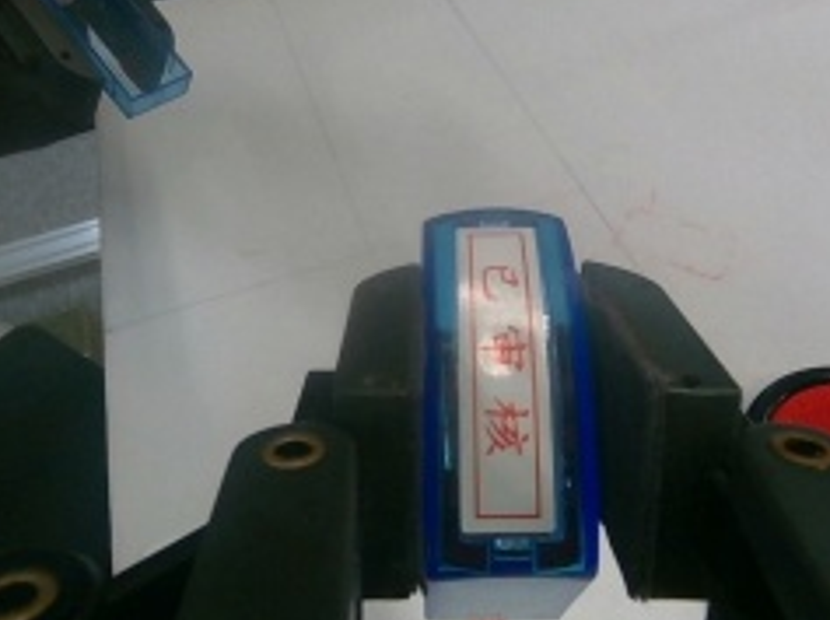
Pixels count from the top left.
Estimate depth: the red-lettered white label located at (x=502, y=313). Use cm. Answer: 9.1 cm
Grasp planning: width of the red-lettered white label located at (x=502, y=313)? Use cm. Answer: 1.0 cm
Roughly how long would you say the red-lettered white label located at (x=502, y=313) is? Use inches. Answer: 1.5 in
